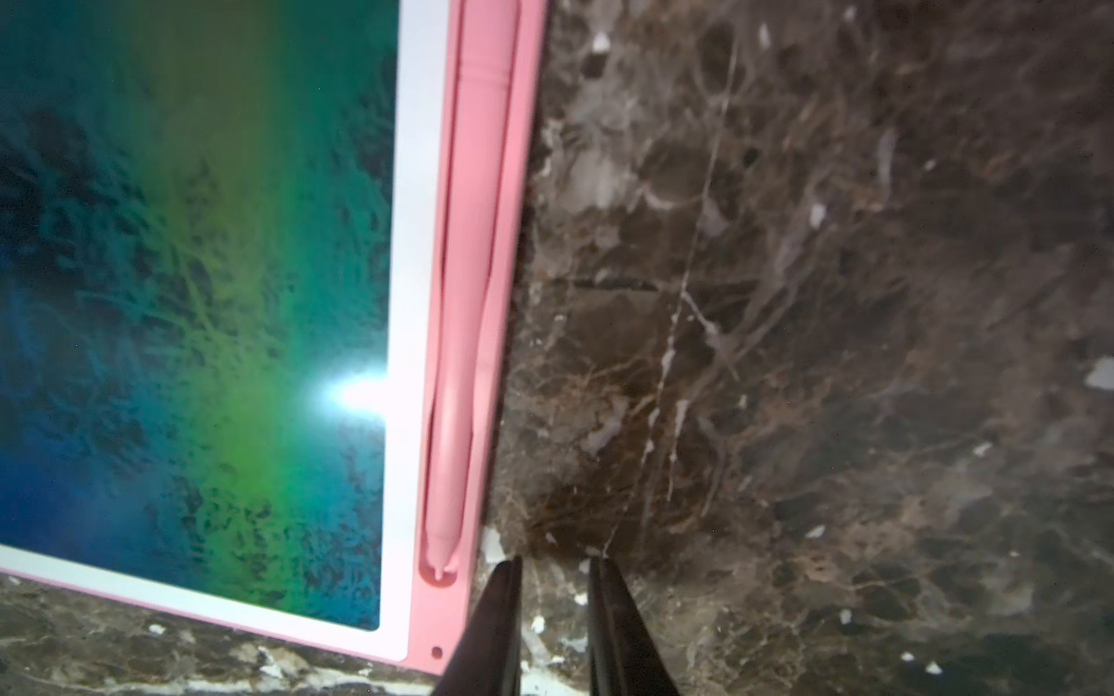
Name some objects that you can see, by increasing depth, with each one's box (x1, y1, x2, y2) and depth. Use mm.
pink stylus pen: [424, 0, 518, 579]; 67 mm
pink drawing tablet: [0, 0, 545, 673]; 81 mm

